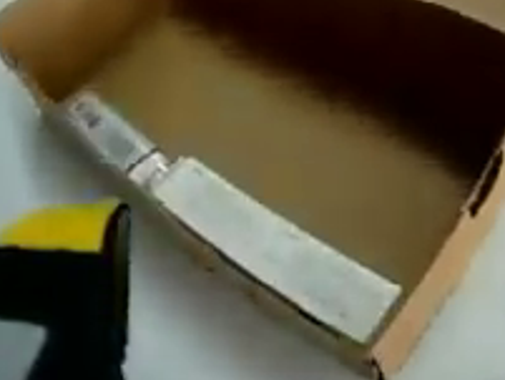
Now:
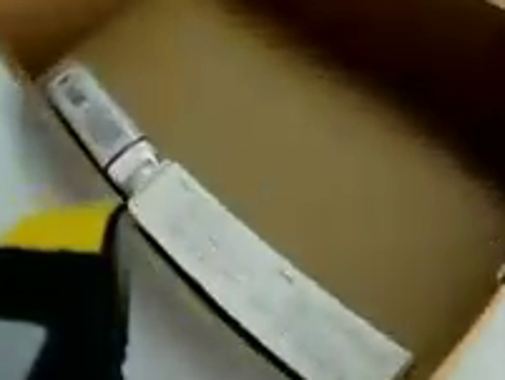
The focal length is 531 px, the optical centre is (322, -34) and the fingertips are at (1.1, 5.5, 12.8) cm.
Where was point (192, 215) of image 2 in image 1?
[206, 194]
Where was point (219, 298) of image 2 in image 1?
[233, 255]
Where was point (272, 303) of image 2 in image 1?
[281, 256]
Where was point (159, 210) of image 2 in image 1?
[178, 193]
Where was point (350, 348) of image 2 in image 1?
[350, 289]
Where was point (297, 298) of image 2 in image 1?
[302, 251]
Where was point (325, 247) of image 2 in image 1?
[322, 211]
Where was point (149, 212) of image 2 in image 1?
[170, 196]
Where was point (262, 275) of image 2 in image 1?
[271, 236]
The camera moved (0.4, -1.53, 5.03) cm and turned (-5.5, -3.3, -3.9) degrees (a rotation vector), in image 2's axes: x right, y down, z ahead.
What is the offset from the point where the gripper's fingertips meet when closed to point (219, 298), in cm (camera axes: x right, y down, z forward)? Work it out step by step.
In image 1: (233, 255)
Lens distortion: too large to triangulate
Depth: about 14.7 cm
Right of the camera: about -3.4 cm
Down from the camera: about 10.8 cm
Offset = (right, down, depth) - fingertips = (-3.4, 10.8, 14.7) - (1.1, 5.5, 12.8) = (-4.5, 5.3, 1.9) cm
Between the fingers? no
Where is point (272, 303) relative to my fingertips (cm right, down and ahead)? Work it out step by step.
In image 1: (281, 256)
Lens distortion: too large to triangulate
Depth: about 14.6 cm
Right of the camera: about -1.6 cm
Down from the camera: about 10.8 cm
Offset = (right, down, depth) - fingertips = (-1.6, 10.8, 14.6) - (1.1, 5.5, 12.8) = (-2.7, 5.3, 1.8) cm
Between the fingers? no
